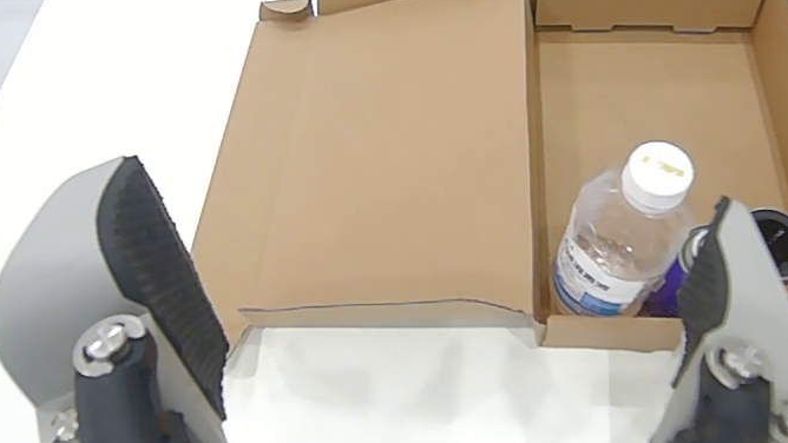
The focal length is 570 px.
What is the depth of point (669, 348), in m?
0.383
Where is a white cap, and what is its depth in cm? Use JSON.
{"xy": [660, 170], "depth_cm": 26.3}
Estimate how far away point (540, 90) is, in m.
0.509
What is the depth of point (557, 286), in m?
0.386
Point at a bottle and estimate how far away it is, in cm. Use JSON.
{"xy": [628, 226], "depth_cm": 28.8}
